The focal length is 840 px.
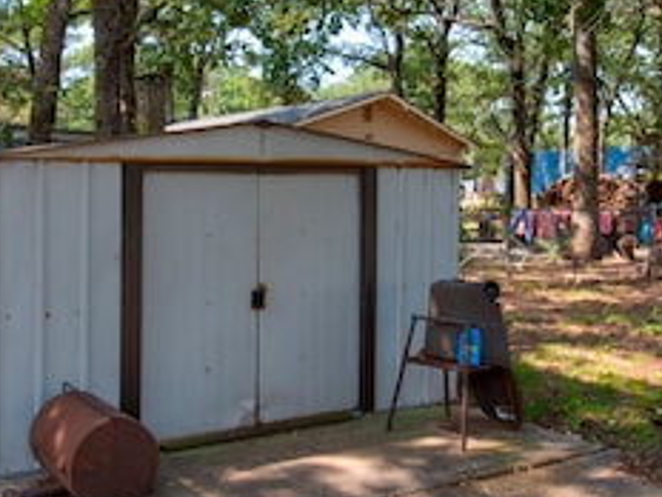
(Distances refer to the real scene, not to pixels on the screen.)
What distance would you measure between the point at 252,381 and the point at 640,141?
22830mm

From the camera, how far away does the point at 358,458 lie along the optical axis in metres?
4.95

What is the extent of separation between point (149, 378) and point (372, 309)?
1625 millimetres

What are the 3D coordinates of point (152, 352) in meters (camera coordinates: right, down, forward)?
(-1.09, 0.62, 5.05)

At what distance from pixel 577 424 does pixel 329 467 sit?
1.96m

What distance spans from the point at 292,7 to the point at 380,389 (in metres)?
3.08

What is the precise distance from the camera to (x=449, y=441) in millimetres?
5303

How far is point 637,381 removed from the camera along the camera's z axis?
700 cm

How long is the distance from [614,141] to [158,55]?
28.0m

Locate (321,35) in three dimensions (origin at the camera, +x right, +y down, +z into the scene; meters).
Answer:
(-0.10, -1.81, 6.99)

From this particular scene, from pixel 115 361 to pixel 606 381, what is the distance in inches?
162

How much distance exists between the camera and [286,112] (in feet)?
36.8

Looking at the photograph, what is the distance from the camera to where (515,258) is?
16.7 m

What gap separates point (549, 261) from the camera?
16.5m

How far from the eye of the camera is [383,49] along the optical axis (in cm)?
2533

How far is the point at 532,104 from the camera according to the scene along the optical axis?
26.3 metres

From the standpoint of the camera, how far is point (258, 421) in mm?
5502

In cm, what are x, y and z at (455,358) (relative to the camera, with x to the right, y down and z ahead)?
(76, 67, 526)
